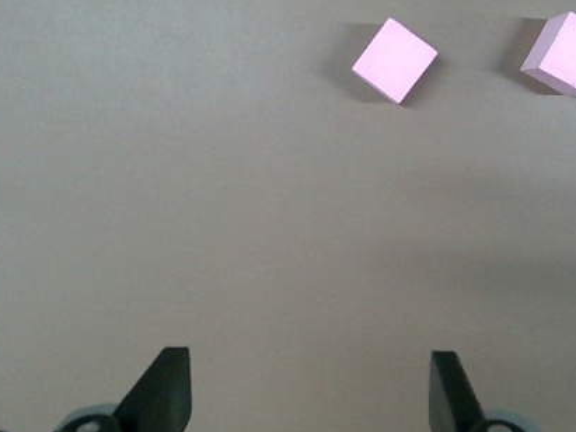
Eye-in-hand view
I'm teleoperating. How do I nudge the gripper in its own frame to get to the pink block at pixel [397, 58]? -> 6.3cm to the right, 15.4cm up, 39.1cm forward
